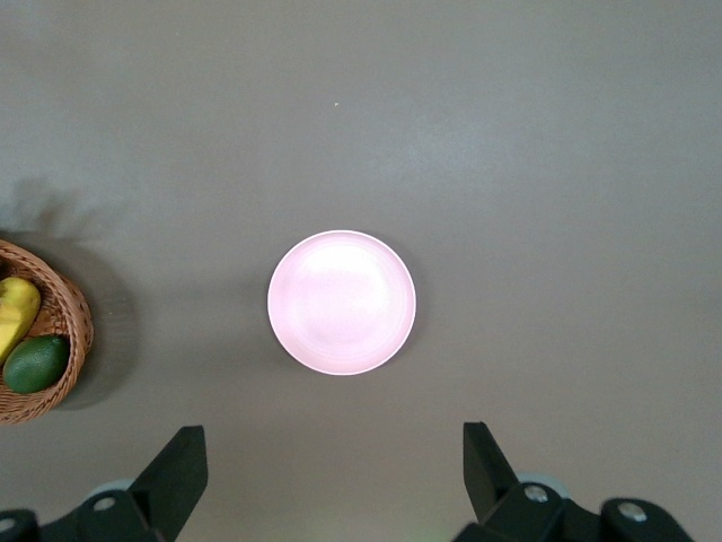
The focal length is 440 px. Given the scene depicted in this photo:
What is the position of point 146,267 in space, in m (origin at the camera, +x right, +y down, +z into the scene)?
(-0.299, -0.008, 0.597)

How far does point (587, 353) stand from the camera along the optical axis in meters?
0.61

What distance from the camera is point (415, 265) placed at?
0.59 meters

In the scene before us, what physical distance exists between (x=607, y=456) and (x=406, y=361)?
0.33m

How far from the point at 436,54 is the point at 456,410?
0.48m

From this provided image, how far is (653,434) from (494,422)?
0.23 m

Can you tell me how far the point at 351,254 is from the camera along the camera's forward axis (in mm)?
582

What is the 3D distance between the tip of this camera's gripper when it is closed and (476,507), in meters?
0.06

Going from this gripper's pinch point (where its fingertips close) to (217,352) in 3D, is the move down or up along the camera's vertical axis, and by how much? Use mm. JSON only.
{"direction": "down", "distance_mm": 53}

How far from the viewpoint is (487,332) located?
605mm

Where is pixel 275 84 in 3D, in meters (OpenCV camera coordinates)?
(-0.114, -0.244, 0.563)

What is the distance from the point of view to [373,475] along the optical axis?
637 millimetres

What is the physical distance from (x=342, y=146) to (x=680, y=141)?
0.44 m

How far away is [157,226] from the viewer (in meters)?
0.59

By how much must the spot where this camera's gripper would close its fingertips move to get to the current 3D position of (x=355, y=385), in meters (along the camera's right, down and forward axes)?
(0.000, 0.100, 0.454)

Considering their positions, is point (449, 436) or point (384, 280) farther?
point (449, 436)

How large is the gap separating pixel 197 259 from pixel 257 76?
10.00 inches

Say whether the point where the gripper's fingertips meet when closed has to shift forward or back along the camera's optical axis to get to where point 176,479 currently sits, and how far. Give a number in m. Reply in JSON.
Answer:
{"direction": "back", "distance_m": 0.039}

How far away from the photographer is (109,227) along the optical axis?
23.24 inches

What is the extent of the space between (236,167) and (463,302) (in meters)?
0.35

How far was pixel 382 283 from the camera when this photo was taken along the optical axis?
1.927ft

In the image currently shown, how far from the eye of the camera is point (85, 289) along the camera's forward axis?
1.975ft

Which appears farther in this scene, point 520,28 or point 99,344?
point 99,344

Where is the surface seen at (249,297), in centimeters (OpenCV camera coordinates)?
(-15.7, 3.4, 60.2)
